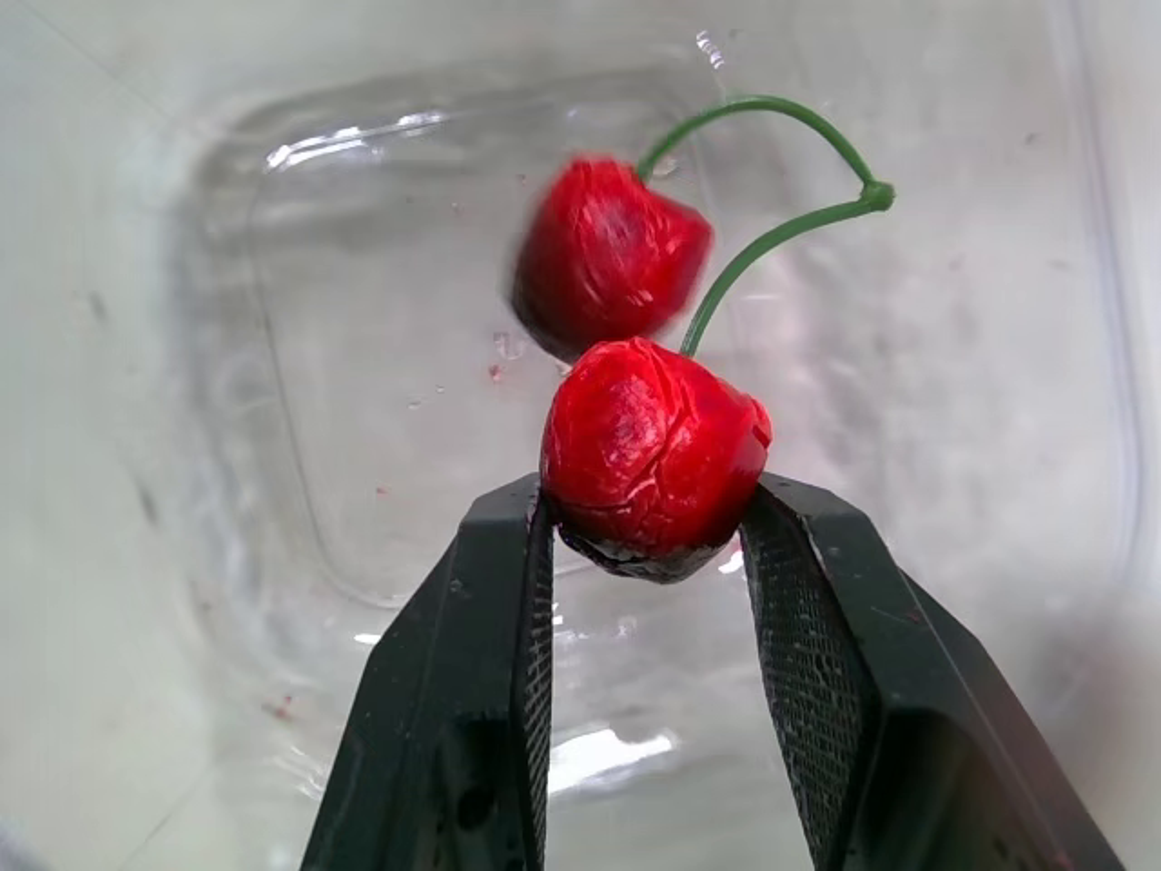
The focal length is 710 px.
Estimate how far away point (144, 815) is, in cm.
15.0
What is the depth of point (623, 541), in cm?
8.6
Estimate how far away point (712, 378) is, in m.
0.09
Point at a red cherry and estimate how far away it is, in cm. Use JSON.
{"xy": [655, 445], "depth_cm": 8.3}
